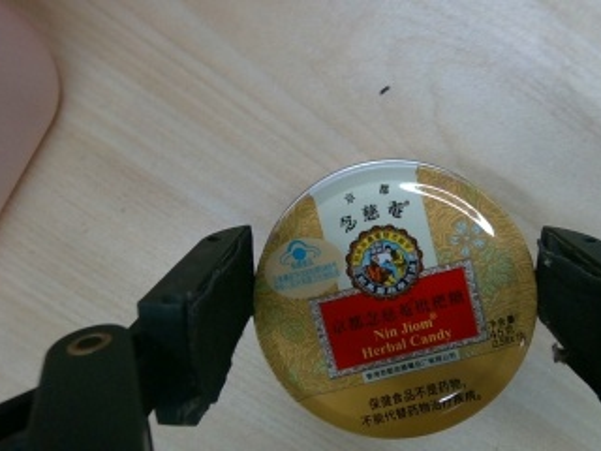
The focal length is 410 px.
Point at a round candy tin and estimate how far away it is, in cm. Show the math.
Position in the image: (395, 301)
Opposite edges: (256, 298), (534, 298)
Size in pixels = 534 - 256 = 278 px
Physical size ≈ 6.0 cm
Distance = focal length × physical size / size in pixels = 410 × 6.0 / 278 = 8.8 cm
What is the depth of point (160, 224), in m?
0.123
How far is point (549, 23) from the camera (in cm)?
11.4
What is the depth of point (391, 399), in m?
0.105
